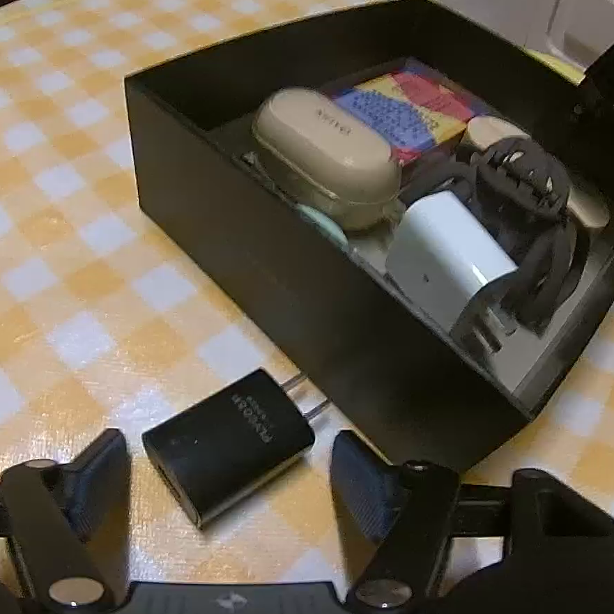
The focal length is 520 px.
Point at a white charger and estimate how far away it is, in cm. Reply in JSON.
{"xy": [447, 256], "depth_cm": 17.2}
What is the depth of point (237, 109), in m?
0.23
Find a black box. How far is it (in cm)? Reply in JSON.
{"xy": [300, 292], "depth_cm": 16.0}
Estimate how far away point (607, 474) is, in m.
0.15
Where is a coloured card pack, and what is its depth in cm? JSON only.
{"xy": [405, 106], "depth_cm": 25.3}
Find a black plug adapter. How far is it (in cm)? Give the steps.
Position in the image: (228, 448)
Opposite edges: (167, 483), (291, 400)
Apparent size = √((291 - 167)² + (483 - 400)²) = 149 px
Actual size ≈ 4.5 cm
Distance from the camera = focal length × actual size / apparent size = 520 × 4.5 / 149 = 15.7 cm
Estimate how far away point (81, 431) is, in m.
0.17
